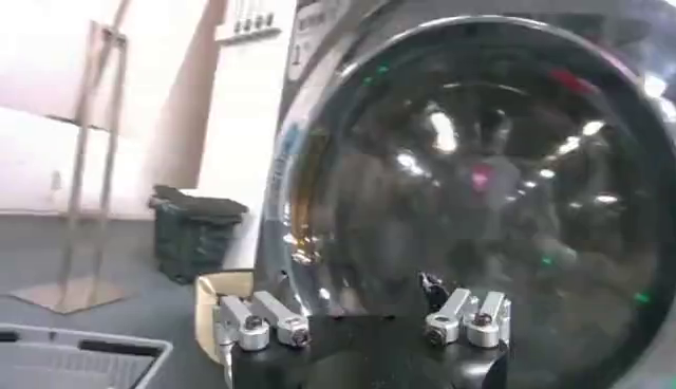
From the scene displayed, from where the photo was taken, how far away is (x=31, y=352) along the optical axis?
1.912 ft

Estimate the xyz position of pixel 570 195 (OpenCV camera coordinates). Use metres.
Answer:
(0.209, -0.004, 0.309)

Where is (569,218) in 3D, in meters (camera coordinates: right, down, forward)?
(0.207, 0.017, 0.308)

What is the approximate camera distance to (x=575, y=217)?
305mm

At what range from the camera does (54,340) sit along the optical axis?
1.921ft

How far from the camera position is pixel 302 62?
502mm

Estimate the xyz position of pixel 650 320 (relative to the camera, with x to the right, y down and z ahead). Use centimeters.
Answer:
(22.4, 8.8, 24.7)

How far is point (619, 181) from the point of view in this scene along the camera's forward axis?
0.922ft

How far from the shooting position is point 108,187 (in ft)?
4.23

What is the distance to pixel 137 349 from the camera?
1.947 feet

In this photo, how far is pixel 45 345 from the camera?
0.58 meters

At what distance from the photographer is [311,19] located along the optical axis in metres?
0.49
